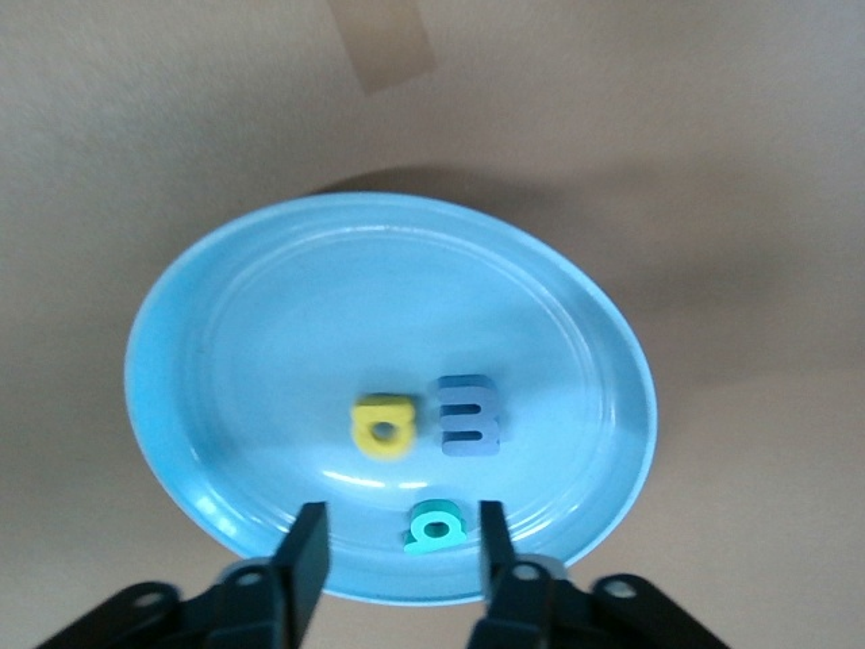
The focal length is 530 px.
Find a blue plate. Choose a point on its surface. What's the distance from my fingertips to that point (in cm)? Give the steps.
Where the fingertips would meet: at (403, 528), depth ≈ 16.4 cm
Blue plate: at (270, 338), depth ≈ 20.0 cm
Ahead = object depth - fingertip depth = 20.0 - 16.4 = 3.6 cm
Right of the fingertips ≈ -5.3 cm
Down from the fingertips ≈ -5.9 cm
Distance = sqrt(ahead^2 + right^2 + down^2) = sqrt(3.6^2 + (-5.3)^2 + (-5.9)^2) = 8.7 cm
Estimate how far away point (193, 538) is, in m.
0.271
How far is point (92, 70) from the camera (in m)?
0.160
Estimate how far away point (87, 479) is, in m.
0.254
